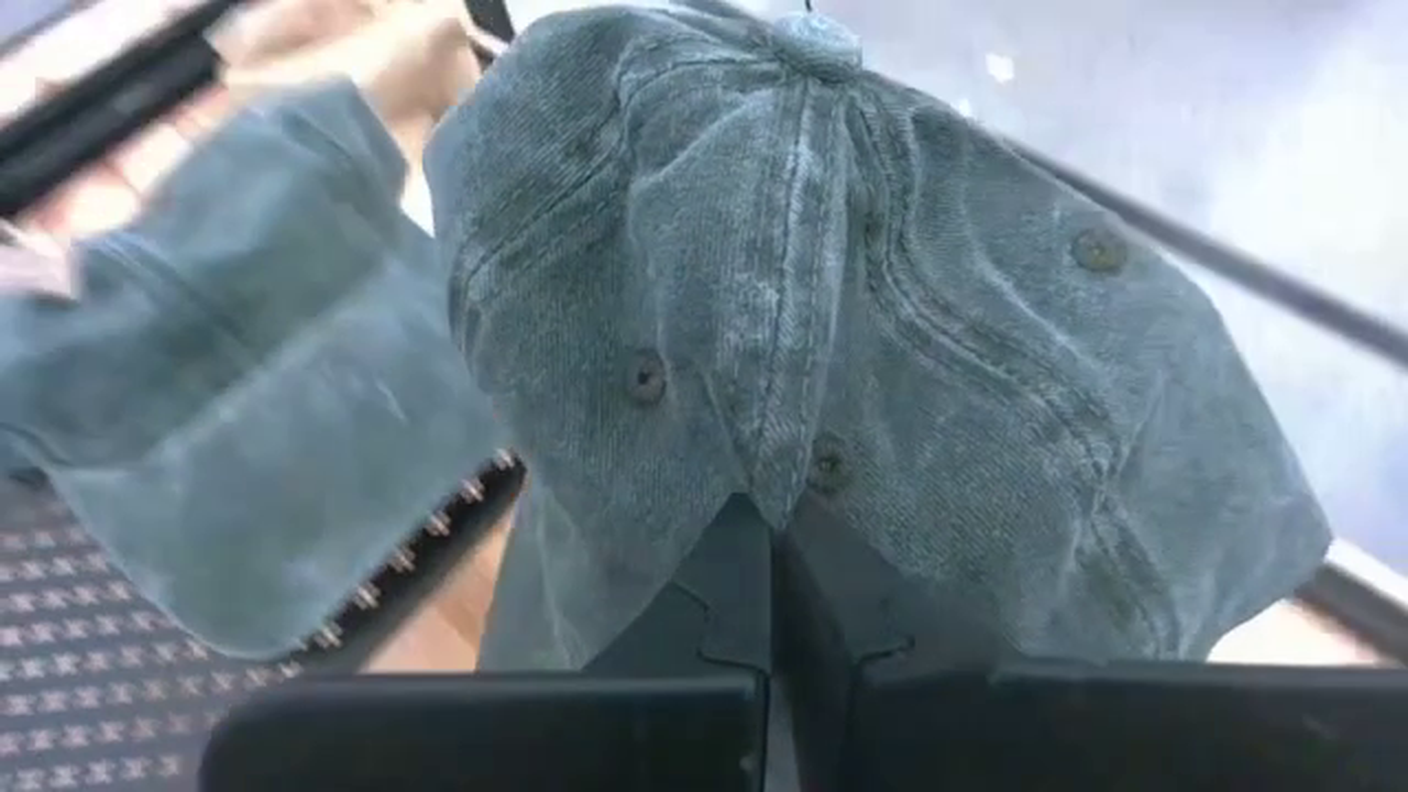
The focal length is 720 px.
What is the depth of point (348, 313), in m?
0.220
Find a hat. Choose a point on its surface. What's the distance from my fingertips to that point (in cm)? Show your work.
Where the fingertips would meet: at (768, 522), depth ≈ 10.9 cm
Hat: at (795, 300), depth ≈ 9.9 cm
Ahead = object depth - fingertip depth = 9.9 - 10.9 = -1.0 cm
Right of the fingertips ≈ 0.3 cm
Down from the fingertips ≈ -3.2 cm
Distance = sqrt(ahead^2 + right^2 + down^2) = sqrt((-1.0)^2 + 0.3^2 + (-3.2)^2) = 3.4 cm
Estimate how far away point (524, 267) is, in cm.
10.9
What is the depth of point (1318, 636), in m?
0.329
